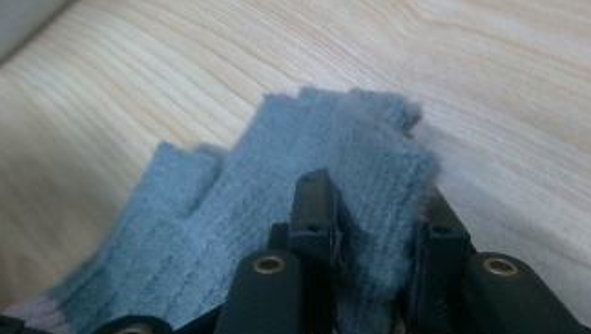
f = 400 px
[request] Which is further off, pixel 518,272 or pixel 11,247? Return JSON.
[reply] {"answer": "pixel 11,247"}
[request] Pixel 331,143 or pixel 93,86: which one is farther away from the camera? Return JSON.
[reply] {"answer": "pixel 93,86"}
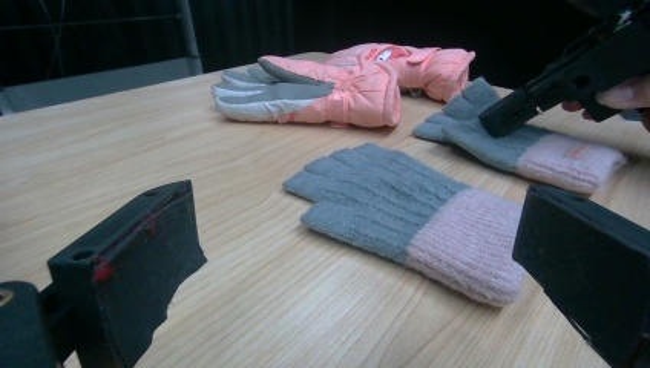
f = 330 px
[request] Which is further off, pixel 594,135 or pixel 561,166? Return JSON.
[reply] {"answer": "pixel 594,135"}
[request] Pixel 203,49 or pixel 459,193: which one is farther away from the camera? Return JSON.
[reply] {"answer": "pixel 203,49"}
